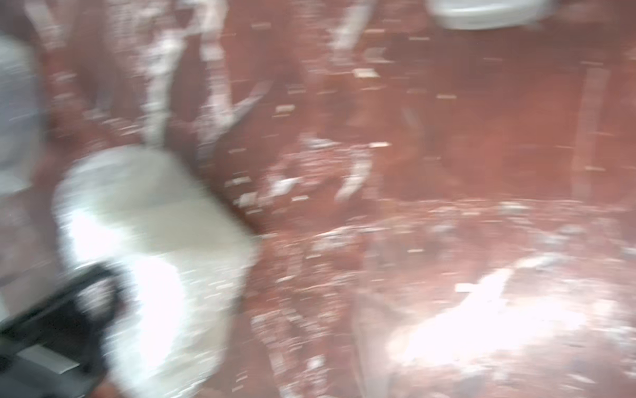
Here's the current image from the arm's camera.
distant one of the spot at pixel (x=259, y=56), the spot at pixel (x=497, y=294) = the spot at pixel (x=259, y=56)
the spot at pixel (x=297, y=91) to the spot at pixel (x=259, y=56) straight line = 3.9 cm
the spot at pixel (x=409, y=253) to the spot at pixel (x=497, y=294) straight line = 6.0 cm
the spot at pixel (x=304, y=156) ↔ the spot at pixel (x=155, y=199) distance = 10.7 cm
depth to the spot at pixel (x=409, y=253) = 22.9 cm
